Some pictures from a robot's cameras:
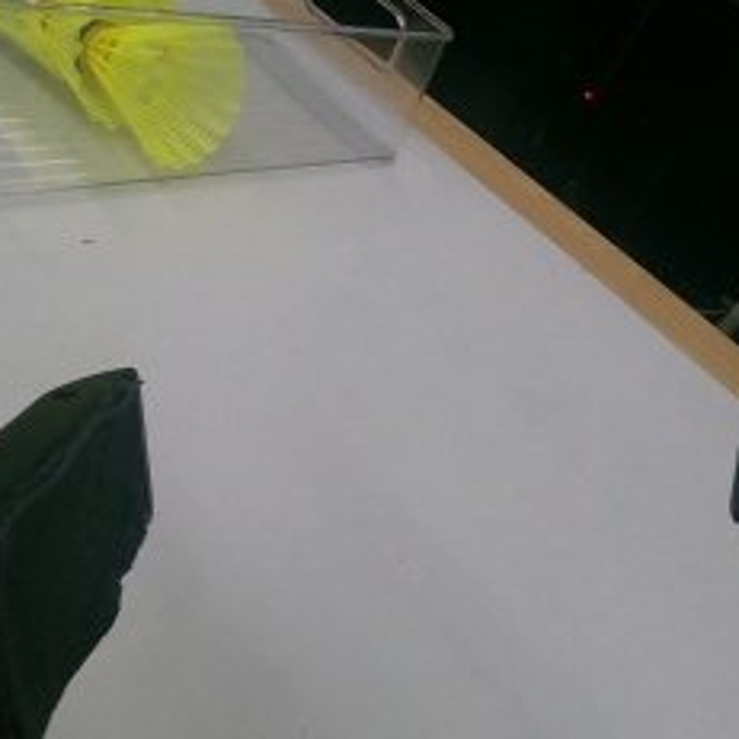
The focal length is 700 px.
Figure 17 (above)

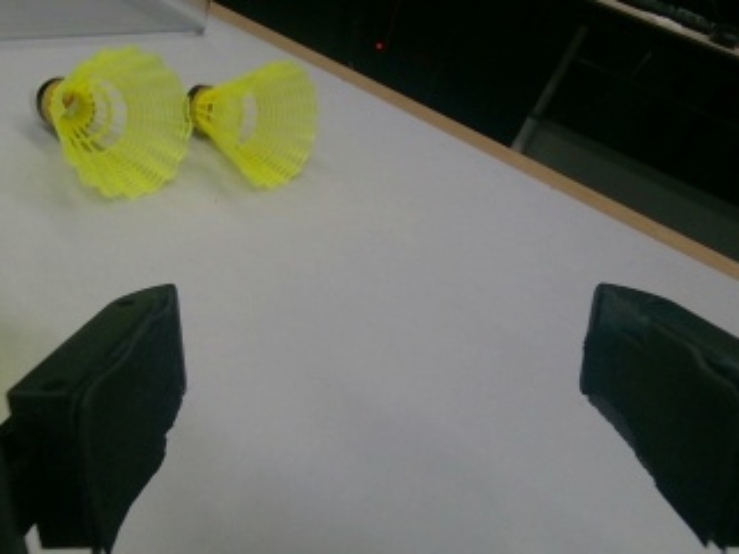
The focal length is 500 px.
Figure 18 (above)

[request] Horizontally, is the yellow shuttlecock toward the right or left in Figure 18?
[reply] Left.
